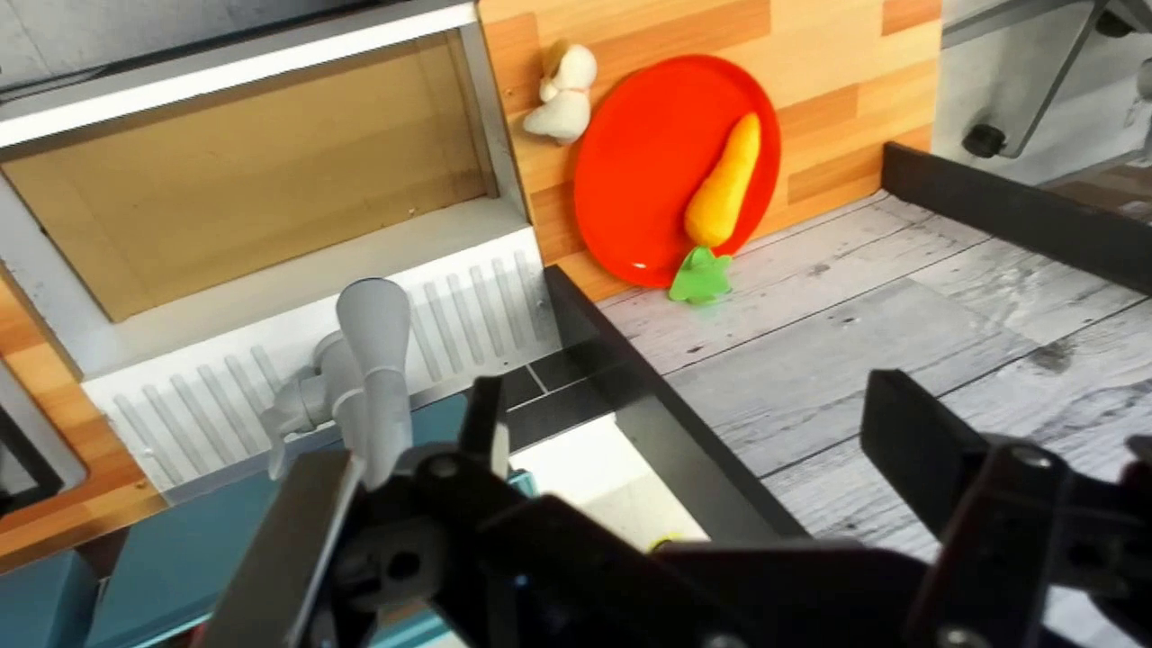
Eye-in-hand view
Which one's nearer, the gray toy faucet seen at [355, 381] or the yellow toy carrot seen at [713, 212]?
gray toy faucet
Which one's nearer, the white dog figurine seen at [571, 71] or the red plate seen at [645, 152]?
white dog figurine
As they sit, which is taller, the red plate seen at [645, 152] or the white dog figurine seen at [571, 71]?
white dog figurine
